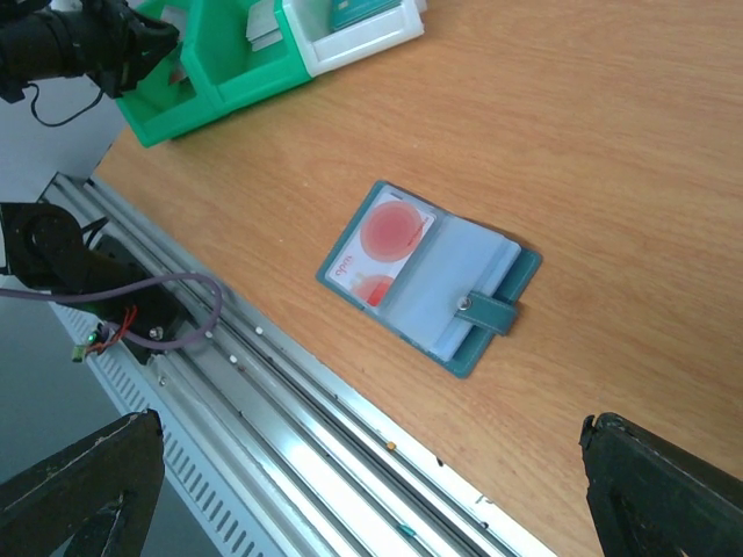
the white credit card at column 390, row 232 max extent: 3.5 inches.
